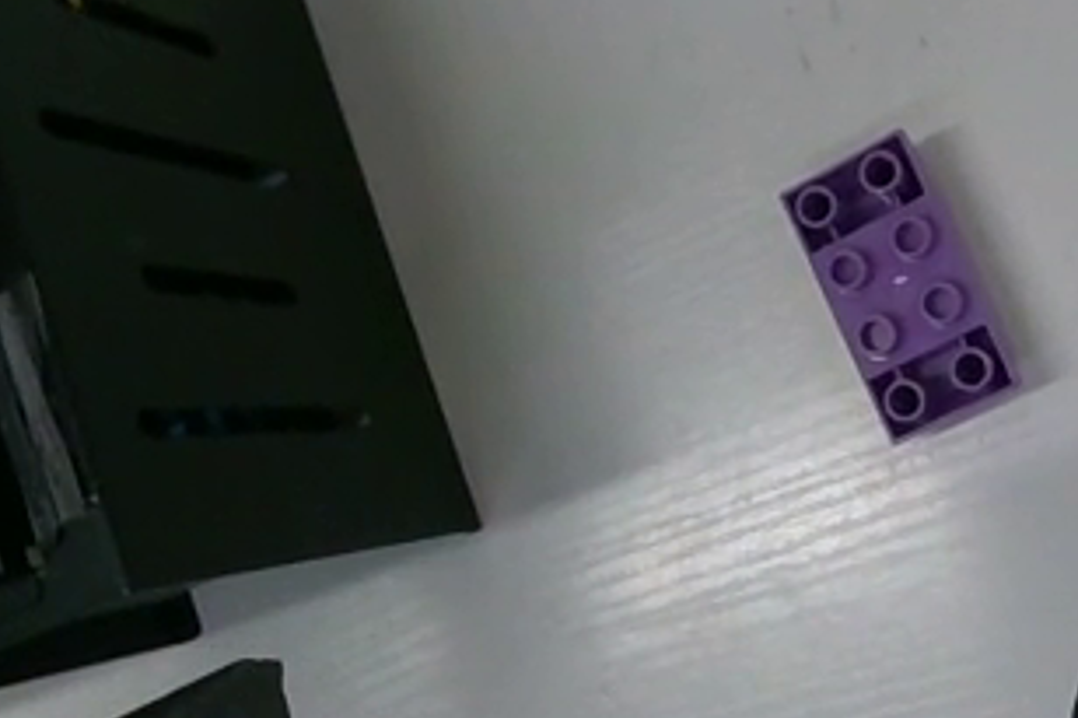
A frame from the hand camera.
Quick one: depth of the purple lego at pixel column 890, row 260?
12 inches
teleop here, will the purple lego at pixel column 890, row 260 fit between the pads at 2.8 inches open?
yes
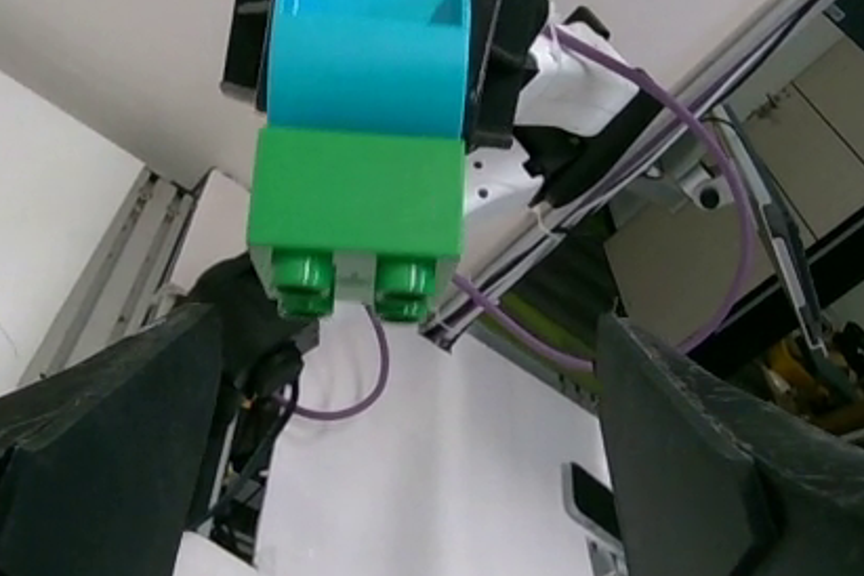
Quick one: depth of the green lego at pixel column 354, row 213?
5 inches
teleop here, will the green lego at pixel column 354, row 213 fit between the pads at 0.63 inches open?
no
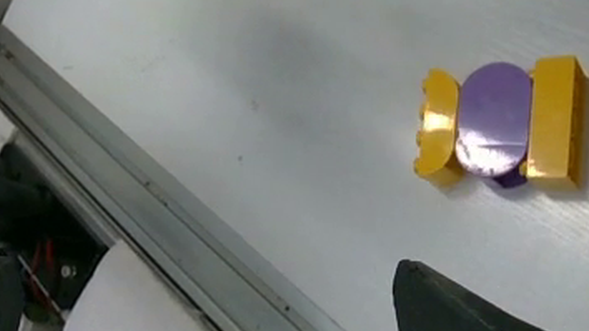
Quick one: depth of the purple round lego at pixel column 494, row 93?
14 inches
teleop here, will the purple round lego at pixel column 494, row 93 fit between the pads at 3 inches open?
yes
